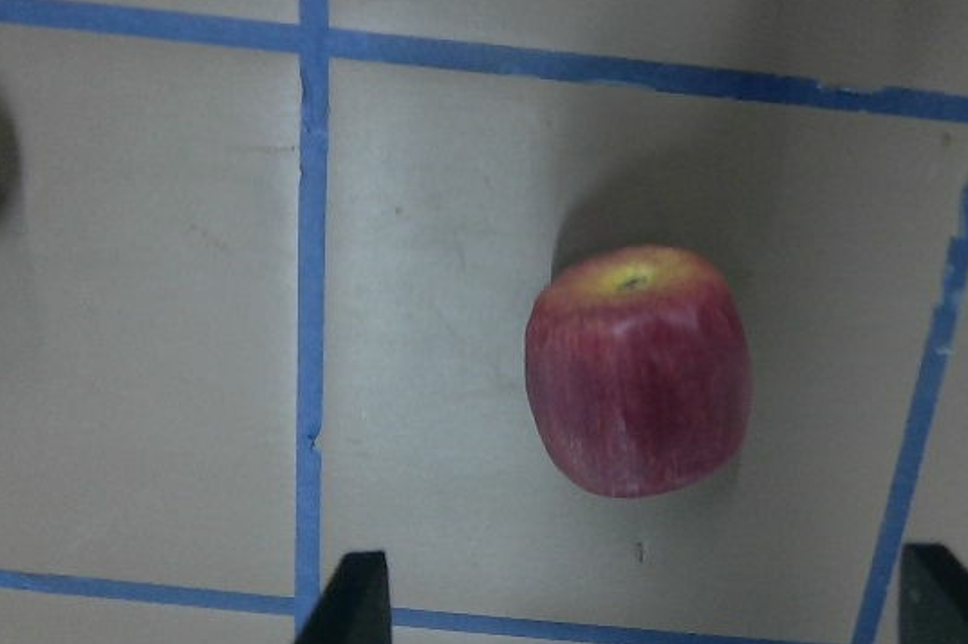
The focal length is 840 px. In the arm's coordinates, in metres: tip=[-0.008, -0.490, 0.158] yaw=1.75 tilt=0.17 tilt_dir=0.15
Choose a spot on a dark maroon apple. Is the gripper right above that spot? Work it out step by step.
Dark maroon apple: at (634, 338)
Going straight down, the gripper lands at: (618, 369)
Error right in the picture ≈ 0.005 m
Error up in the picture ≈ 0.009 m
Picture right, in the arm's axes = (cos(yaw), sin(yaw)) = (cos(1.75), sin(1.75)) = (-0.178, 0.984)
Picture up, in the arm's axes = (-sin(yaw), cos(yaw)) = (-0.984, -0.178)
Move = error right · picture right + error up · picture up = 0.005 · (-0.178, 0.984) + 0.009 · (-0.984, -0.178) = (-0.010, 0.003) m
Target = tip + move = (-0.008, -0.490) + (-0.010, 0.003) = (-0.018, -0.487) m
Length of the move = √((-0.010)² + 0.003²) = 0.010 m
Lined up (within 0.02 m)? 0.010 < 0.02, so yes
